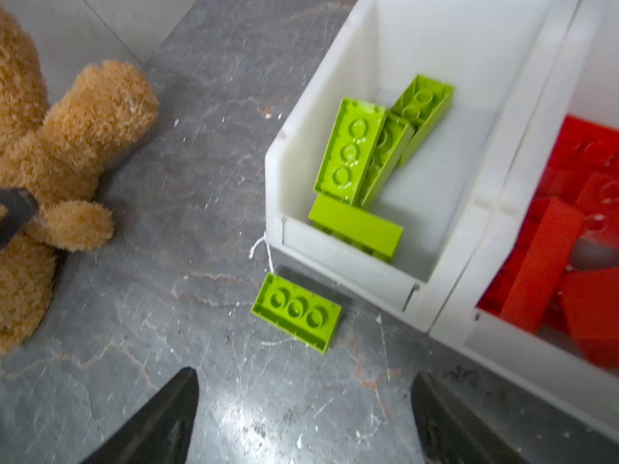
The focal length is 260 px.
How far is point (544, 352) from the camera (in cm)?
11.8
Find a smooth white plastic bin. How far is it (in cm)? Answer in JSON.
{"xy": [534, 60], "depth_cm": 12.5}
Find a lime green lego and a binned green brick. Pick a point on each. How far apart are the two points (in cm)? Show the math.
Lime green lego: pixel (305, 314), depth: about 19.0 cm
Binned green brick: pixel (423, 103), depth: about 20.0 cm
Difference in the image plane: about 17.5 cm
Depth difference = 20.0 - 19.0 = 1.0 cm
Total distance = sqrt(difference in the image plane^2 + depth difference^2) = sqrt(17.5^2 + 1.0^2) = 17.5 cm
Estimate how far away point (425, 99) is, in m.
0.207
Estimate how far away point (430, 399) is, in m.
0.085
